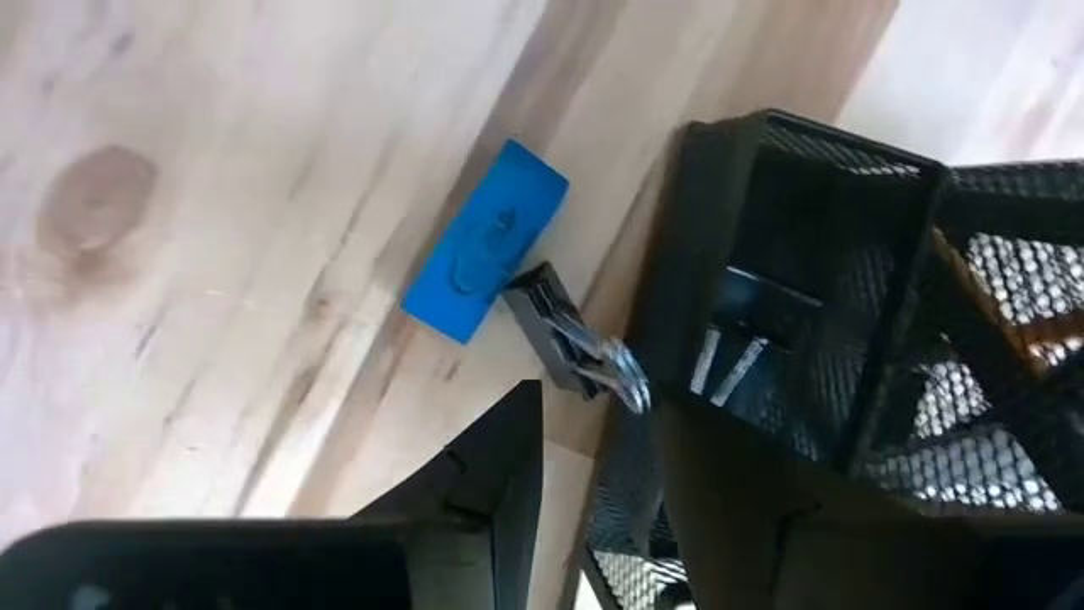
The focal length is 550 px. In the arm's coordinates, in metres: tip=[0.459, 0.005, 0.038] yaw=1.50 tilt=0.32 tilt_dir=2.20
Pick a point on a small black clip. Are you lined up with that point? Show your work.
Small black clip: pixel (573, 339)
Spot straight below the gripper: (560, 361)
Error right in the picture ~ 0.003 m
Error up in the picture ~ 0.006 m
Picture right, in the arm's axes = (cos(yaw), sin(yaw)) = (cos(1.50), sin(1.50)) = (0.071, 0.997)
Picture up, in the arm's axes = (-sin(yaw), cos(yaw)) = (-0.997, 0.071)
Move = error right * picture right + error up * picture up = 0.003 * (0.071, 0.997) + 0.006 * (-0.997, 0.071) = (-0.006, 0.003) m
Target = tip + move = (0.459, 0.005) + (-0.006, 0.003) = (0.453, 0.008) m
Length of the move = sqrt((-0.006)**2 + 0.003**2) = 0.007 m
Lined up (within 0.02 m)? 0.007 < 0.02, so yes
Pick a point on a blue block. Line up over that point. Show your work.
Blue block: pixel (486, 241)
Spot straight below the gripper: (560, 361)
Error right in the picture ~ -0.018 m
Error up in the picture ~ 0.031 m
Picture right, in the arm's axes = (cos(yaw), sin(yaw)) = (cos(1.50), sin(1.50)) = (0.071, 0.997)
Picture up, in the arm's axes = (-sin(yaw), cos(yaw)) = (-0.997, 0.071)
Move = error right * picture right + error up * picture up = -0.018 * (0.071, 0.997) + 0.031 * (-0.997, 0.071) = (-0.032, -0.016) m
Target = tip + move = (0.459, 0.005) + (-0.032, -0.016) = (0.427, -0.011) m
Length of the move = sqrt((-0.032)**2 + (-0.016)**2) = 0.036 m
Lined up already (within 0.02 m)? 0.036 >= 0.02, so no
